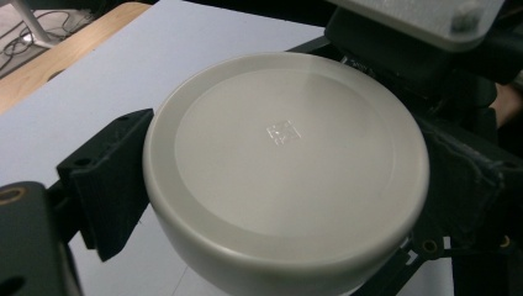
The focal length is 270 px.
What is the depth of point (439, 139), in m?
0.076
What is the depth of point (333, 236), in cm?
6.2
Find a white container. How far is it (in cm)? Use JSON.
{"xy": [285, 160], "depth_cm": 7.4}
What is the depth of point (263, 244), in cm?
6.0
